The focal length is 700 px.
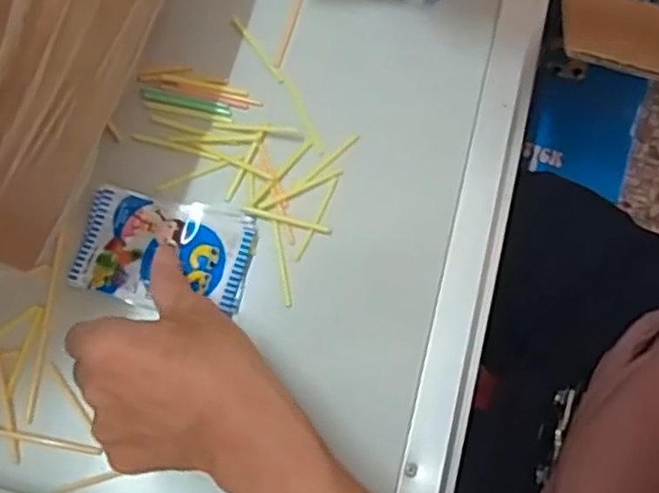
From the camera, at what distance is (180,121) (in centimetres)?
46.5

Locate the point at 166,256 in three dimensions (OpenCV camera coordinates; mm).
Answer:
(-100, 6, 426)

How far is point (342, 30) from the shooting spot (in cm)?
49.1

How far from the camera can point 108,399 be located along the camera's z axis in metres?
0.353

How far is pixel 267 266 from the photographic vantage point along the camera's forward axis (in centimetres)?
44.4

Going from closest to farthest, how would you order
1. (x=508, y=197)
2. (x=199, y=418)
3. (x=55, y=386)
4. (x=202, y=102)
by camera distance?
(x=199, y=418) → (x=55, y=386) → (x=202, y=102) → (x=508, y=197)

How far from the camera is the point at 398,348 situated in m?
0.450

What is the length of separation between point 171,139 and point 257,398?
0.657ft

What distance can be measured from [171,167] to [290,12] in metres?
0.147

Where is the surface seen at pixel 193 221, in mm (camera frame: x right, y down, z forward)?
(-89, -17, 450)

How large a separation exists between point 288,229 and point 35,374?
17.9cm

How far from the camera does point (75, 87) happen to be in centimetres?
32.8

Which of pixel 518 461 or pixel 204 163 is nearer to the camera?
pixel 204 163

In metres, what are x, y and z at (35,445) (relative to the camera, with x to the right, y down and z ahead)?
(-0.174, 0.117, 0.412)

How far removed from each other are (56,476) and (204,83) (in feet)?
0.868

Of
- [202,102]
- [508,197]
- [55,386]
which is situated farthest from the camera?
[508,197]

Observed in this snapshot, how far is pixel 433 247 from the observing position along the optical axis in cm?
47.2

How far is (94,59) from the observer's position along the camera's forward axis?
1.091ft

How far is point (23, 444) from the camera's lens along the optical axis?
0.411m

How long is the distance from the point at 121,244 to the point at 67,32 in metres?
0.164

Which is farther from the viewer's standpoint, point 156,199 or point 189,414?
point 156,199

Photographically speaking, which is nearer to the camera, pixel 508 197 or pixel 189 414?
pixel 189 414

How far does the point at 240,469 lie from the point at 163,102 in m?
0.253
